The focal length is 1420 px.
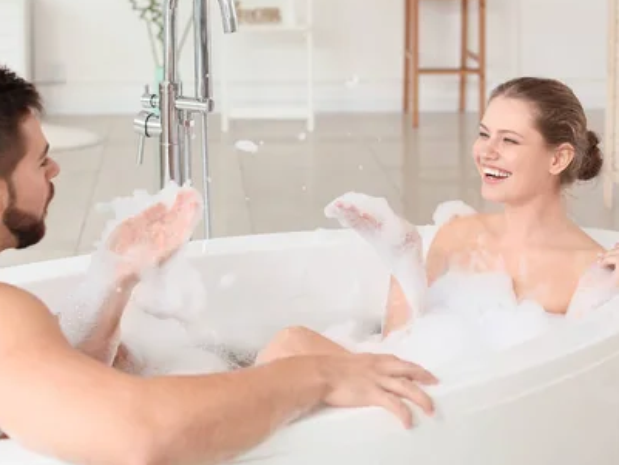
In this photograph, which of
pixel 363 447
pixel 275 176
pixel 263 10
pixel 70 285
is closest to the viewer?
pixel 363 447

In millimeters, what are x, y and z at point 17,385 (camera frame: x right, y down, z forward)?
(-297, 156, 1440)

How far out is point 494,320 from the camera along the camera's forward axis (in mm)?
2442

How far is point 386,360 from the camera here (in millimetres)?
1698

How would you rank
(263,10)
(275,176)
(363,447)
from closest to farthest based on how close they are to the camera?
(363,447) < (275,176) < (263,10)

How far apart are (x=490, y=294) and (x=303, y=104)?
4.97 m

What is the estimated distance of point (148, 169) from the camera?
581cm

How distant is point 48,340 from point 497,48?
20.5ft

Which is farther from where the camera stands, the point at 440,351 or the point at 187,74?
the point at 187,74

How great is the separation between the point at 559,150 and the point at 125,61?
5174 millimetres

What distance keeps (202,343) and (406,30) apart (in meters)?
5.07

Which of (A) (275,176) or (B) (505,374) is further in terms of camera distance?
(A) (275,176)

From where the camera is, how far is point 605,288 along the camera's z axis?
224 centimetres

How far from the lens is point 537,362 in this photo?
1807 millimetres

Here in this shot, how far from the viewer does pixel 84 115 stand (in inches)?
289

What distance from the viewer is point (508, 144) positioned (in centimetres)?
238

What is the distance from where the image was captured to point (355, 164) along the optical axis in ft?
19.3

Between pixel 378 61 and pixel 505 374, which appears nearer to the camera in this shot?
pixel 505 374

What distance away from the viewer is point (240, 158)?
19.9 feet

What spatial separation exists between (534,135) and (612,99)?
2795 millimetres

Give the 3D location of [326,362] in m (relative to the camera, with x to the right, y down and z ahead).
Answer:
(0.02, 0.15, 1.64)

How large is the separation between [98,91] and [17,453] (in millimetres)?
5979

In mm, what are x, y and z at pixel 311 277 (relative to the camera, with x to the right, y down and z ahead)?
(3, 83, 2640)
